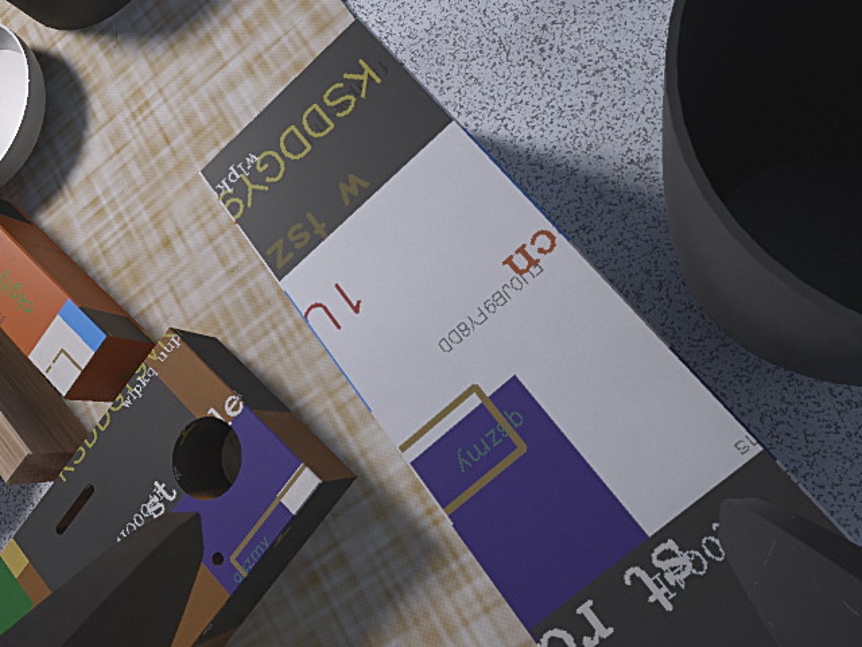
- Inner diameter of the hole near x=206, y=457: 29 millimeters
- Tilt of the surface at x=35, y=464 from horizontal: 90°
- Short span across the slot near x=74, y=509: 4 millimeters
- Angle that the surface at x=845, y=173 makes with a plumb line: 90°
